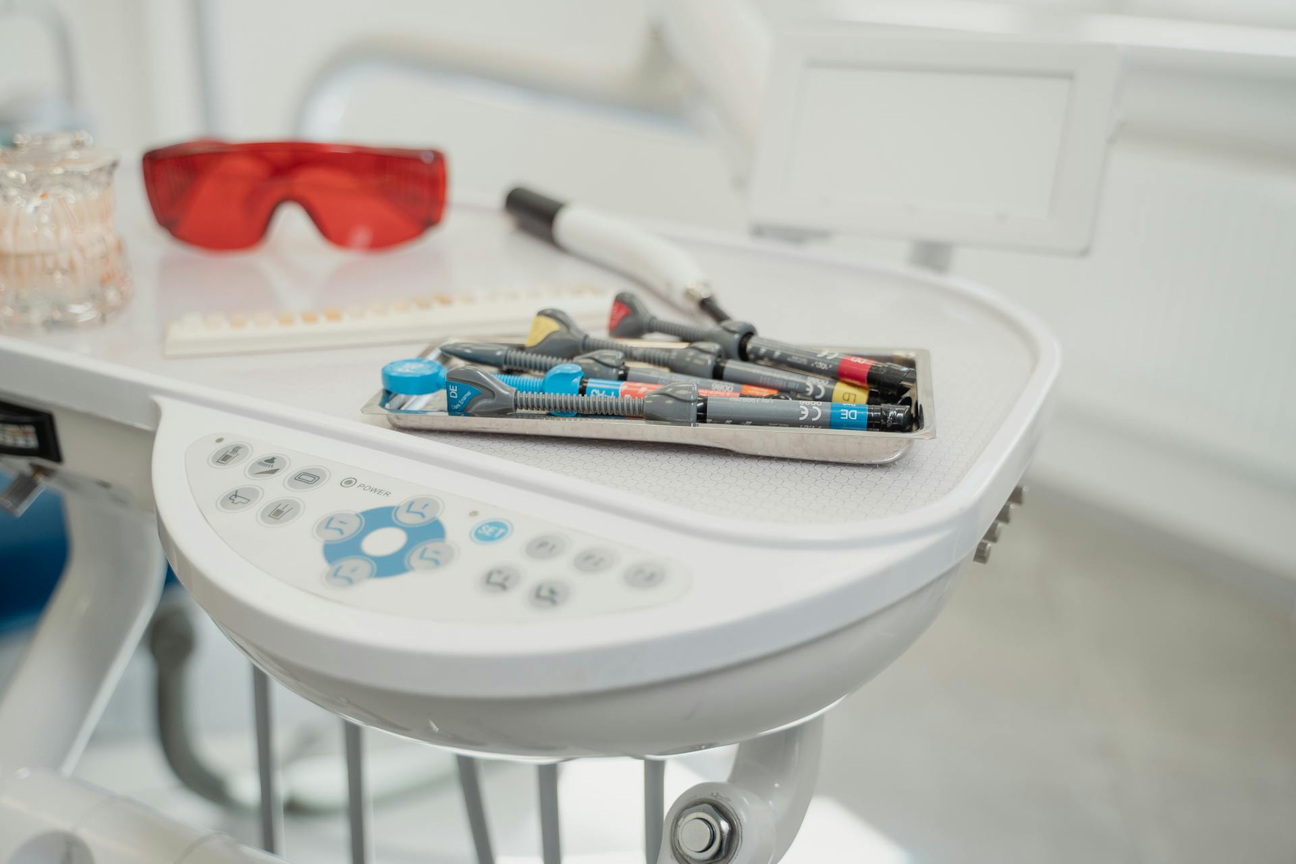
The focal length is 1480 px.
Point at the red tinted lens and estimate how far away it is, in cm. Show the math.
Pixel: (300, 176)
Endpoints: (146, 187), (445, 192)
Apparent size = sqrt((445 - 146)^2 + (192 - 187)^2) = 299 px
True size ≈ 14.4 cm
Depth = focal length * true size / apparent size = 1480 * 14.4 / 299 = 71.3 cm
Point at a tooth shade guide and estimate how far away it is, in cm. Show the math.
Pixel: (377, 320)
Endpoints: (163, 343), (611, 301)
Apparent size = sqrt((611 - 163)^2 + (343 - 301)^2) = 450 px
True size ≈ 18.4 cm
Depth = focal length * true size / apparent size = 1480 * 18.4 / 450 = 60.5 cm
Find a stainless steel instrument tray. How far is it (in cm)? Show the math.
Pixel: (698, 433)
Endpoints: (360, 410), (932, 429)
Apparent size = sqrt((932 - 360)^2 + (429 - 410)^2) = 572 px
True size ≈ 19.3 cm
Depth = focal length * true size / apparent size = 1480 * 19.3 / 572 = 49.9 cm
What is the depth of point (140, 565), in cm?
73.9
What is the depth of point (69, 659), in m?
0.709
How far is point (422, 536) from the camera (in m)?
0.460
